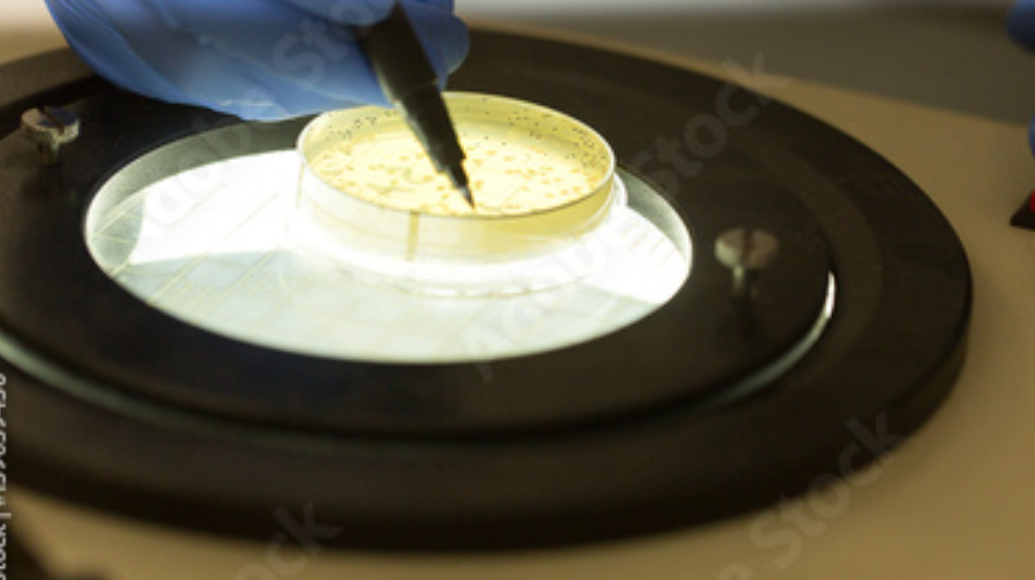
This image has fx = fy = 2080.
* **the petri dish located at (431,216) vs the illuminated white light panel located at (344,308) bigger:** the illuminated white light panel
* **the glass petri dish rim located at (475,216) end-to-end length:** 88 millimetres
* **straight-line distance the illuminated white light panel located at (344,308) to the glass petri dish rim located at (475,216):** 41 millimetres
